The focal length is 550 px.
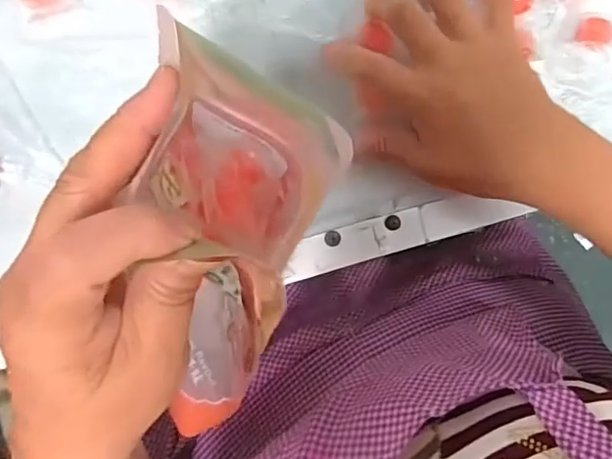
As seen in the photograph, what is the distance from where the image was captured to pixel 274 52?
13.12 inches

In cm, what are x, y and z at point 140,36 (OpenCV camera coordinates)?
(-9.0, -11.1, 32.7)

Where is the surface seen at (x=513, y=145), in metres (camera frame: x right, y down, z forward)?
(0.111, -0.045, 0.273)

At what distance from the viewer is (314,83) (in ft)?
1.102

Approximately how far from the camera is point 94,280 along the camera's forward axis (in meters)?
0.168

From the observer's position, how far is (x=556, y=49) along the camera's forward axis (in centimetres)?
32.4

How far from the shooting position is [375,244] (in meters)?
0.345

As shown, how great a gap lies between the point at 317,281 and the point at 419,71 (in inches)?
6.92

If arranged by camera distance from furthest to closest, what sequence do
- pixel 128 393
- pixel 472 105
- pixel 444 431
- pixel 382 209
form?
pixel 382 209 > pixel 472 105 > pixel 444 431 > pixel 128 393

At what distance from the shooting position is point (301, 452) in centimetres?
25.4

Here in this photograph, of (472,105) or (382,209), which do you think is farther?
(382,209)

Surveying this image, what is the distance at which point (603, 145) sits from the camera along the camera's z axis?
0.282 m

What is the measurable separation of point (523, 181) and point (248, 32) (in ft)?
0.608

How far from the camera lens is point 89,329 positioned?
0.621ft

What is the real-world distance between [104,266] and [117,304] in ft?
0.132

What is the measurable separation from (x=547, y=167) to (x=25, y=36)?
301mm

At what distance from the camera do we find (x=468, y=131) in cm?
27.8

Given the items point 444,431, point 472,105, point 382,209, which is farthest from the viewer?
point 382,209

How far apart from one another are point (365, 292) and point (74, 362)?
0.746 feet

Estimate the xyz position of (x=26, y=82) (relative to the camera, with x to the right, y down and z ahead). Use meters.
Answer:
(-0.155, -0.086, 0.344)

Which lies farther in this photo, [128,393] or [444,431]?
[444,431]
